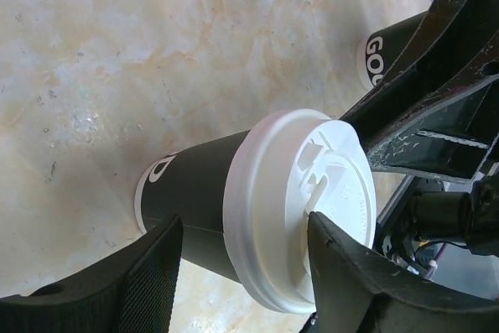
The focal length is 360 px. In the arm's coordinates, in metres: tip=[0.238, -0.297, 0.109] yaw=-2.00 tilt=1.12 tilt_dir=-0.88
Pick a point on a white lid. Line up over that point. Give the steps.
White lid: at (298, 174)
Where the gripper would land: (244, 221)
Error right in the image ~ 0.008 m
Error up in the image ~ 0.019 m
Image right, in the arm's axes = (cos(yaw), sin(yaw)) = (cos(-2.00), sin(-2.00)) = (-0.416, -0.909)
Image up, in the arm's axes = (-sin(yaw), cos(yaw)) = (0.909, -0.416)
Move = error right * image right + error up * image up = 0.008 * (-0.416, -0.909) + 0.019 * (0.909, -0.416) = (0.014, -0.015) m
New position = tip + move = (0.238, -0.297) + (0.014, -0.015) = (0.252, -0.312) m
Length of the move = sqrt(0.014**2 + (-0.015)**2) = 0.021 m
Already lined up (within 0.02 m)? 0.021 >= 0.02, so no
